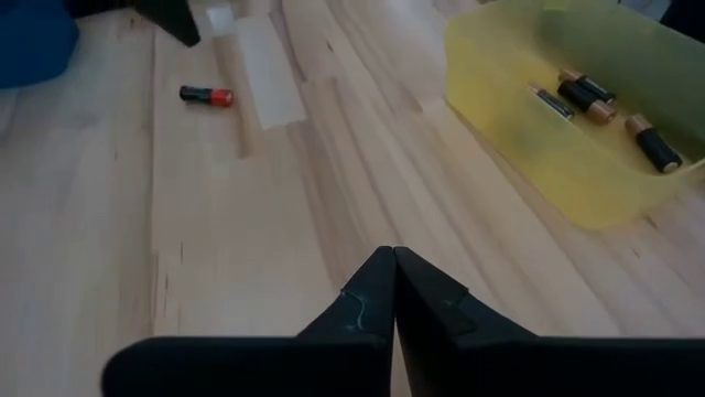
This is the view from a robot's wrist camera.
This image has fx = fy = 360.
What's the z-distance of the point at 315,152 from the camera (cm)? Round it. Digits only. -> 29
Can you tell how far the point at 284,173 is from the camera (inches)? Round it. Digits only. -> 11
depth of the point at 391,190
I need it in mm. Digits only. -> 261
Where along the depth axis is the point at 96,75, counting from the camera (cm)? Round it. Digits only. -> 38
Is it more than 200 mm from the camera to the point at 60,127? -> Yes
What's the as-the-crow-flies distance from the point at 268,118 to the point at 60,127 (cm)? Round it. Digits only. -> 20
